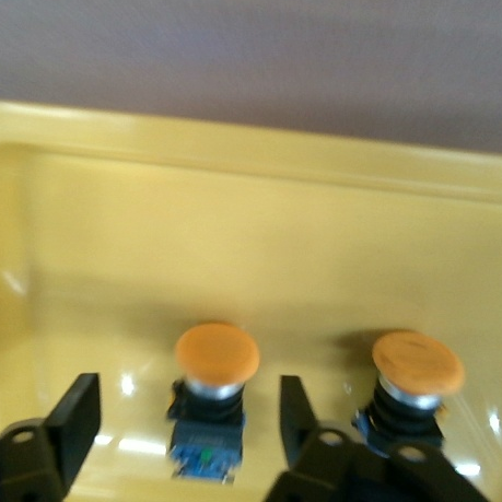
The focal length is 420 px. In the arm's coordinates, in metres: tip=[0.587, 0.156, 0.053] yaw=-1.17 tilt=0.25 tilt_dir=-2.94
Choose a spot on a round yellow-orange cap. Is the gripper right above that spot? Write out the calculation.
Round yellow-orange cap: at (217, 354)
Where the gripper would land: (202, 336)
Error right in the image ≈ 0.008 m
Error up in the image ≈ -0.005 m
Image right, in the arm's axes = (cos(yaw), sin(yaw)) = (cos(-1.17), sin(-1.17)) = (0.390, -0.921)
Image up, in the arm's axes = (-sin(yaw), cos(yaw)) = (0.921, 0.390)
Move = error right × image right + error up × image up = 0.008 × (0.390, -0.921) + (-0.005) × (0.921, 0.390) = (-0.001, -0.009) m
New position = tip + move = (0.587, 0.156) + (-0.001, -0.009) = (0.586, 0.147) m
Length of the move = √((-0.001)² + (-0.009)²) = 0.009 m
Lined up (within 0.02 m)? 0.009 < 0.02, so yes
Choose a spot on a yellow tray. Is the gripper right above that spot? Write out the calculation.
Yellow tray: at (93, 234)
Where the gripper would land: (202, 336)
Error right in the image ≈ -0.050 m
Error up in the image ≈ 0.047 m
Image right, in the arm's axes = (cos(yaw), sin(yaw)) = (cos(-1.17), sin(-1.17)) = (0.390, -0.921)
Image up, in the arm's axes = (-sin(yaw), cos(yaw)) = (0.921, 0.390)
Move = error right × image right + error up × image up = -0.050 × (0.390, -0.921) + 0.047 × (0.921, 0.390) = (0.024, 0.064) m
New position = tip + move = (0.587, 0.156) + (0.024, 0.064) = (0.611, 0.220) m
Length of the move = √(0.024² + 0.064²) = 0.068 m
Lined up (within 0.02 m)? 0.068 ≥ 0.02, so no
